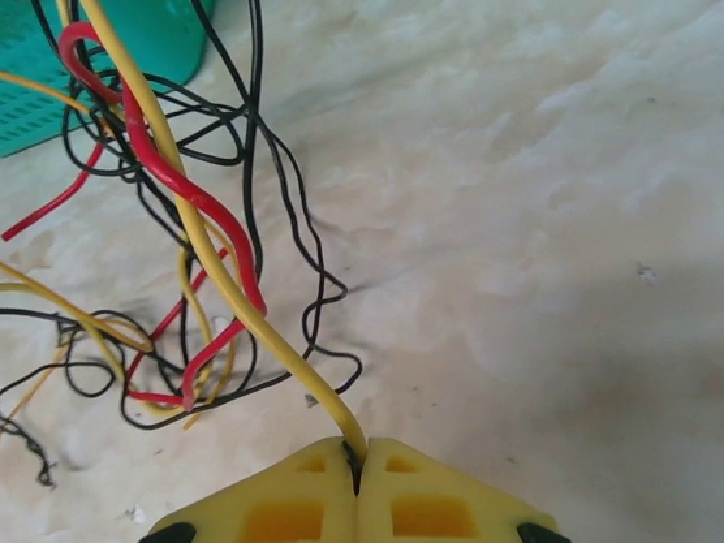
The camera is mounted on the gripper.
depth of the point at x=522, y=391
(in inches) Approximately 5.8 inches.
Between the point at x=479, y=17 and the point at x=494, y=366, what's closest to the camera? The point at x=494, y=366.
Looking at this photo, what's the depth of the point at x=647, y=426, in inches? Approximately 5.2 inches.
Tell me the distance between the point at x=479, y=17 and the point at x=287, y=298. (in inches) Approximately 5.4 inches.
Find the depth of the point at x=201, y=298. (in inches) Approximately 8.6 inches.
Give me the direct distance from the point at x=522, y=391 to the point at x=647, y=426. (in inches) Approximately 1.3 inches.
